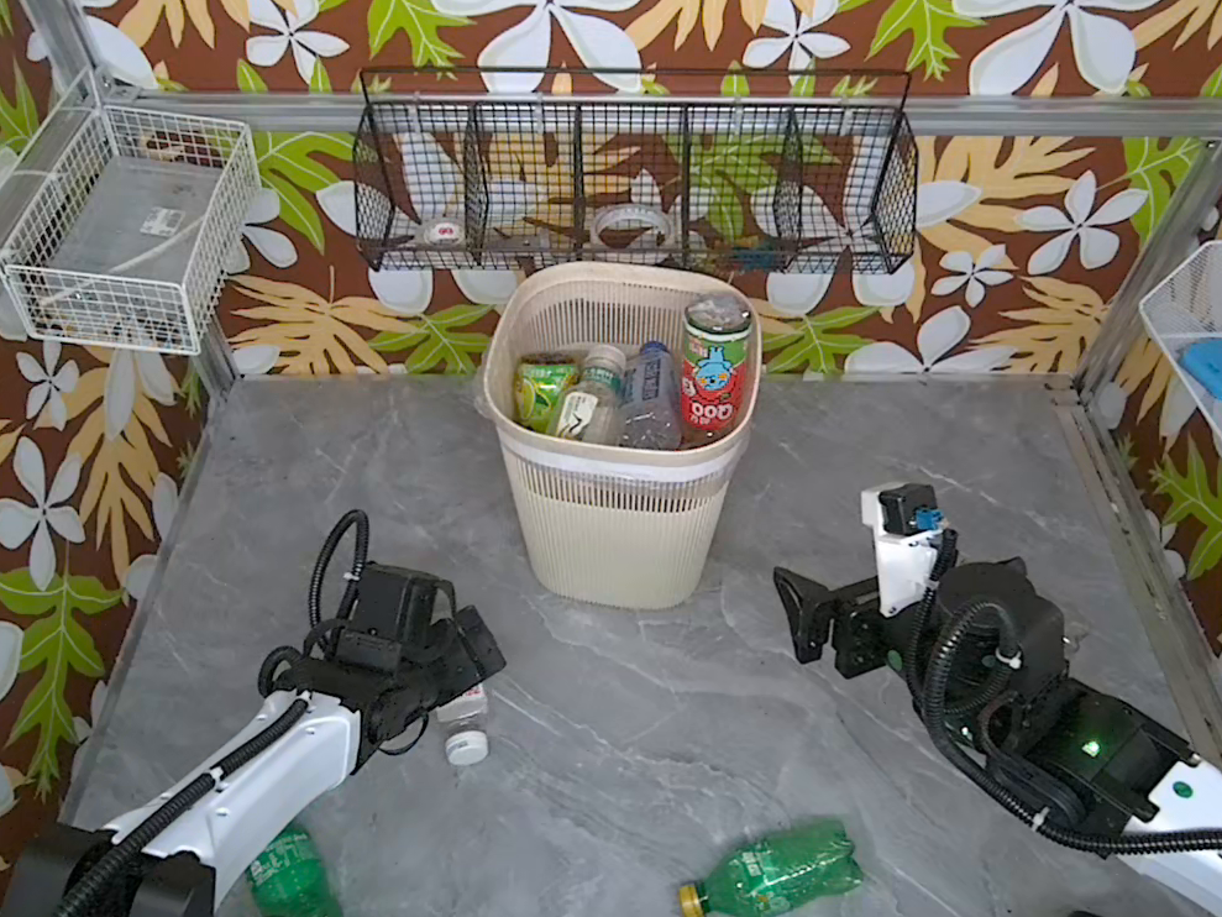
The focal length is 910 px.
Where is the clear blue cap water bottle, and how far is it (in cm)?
(649, 412), 84.7 cm
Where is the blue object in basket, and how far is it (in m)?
(1220, 366), 0.874 m
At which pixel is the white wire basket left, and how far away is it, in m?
(121, 224), 0.870 m
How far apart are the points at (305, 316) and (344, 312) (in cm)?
5.1
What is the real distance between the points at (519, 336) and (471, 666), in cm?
32.5
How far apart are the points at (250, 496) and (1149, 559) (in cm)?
110.8
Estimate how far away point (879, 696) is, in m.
0.94
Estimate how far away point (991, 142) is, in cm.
99.4
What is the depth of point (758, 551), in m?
1.06
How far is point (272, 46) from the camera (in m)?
0.91
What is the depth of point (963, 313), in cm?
118.1
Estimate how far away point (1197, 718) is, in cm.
95.0
